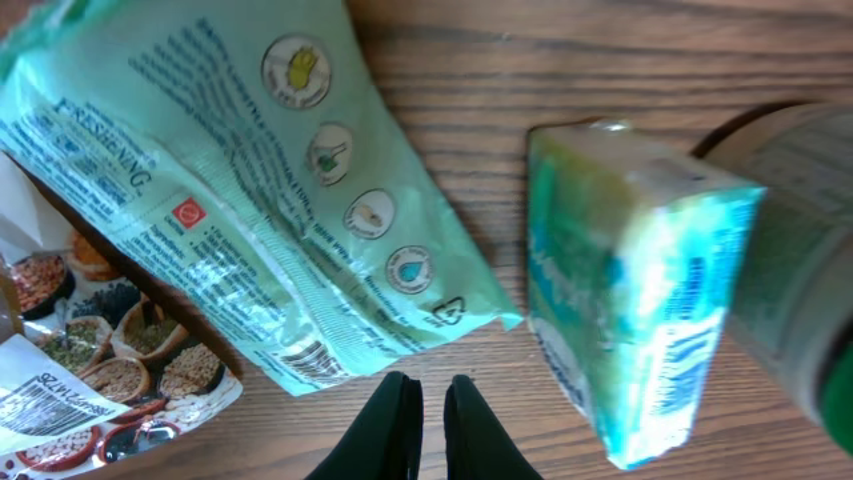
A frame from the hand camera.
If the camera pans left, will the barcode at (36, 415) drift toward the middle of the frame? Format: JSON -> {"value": "yes"}
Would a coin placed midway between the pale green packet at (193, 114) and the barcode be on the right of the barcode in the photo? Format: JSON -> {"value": "yes"}
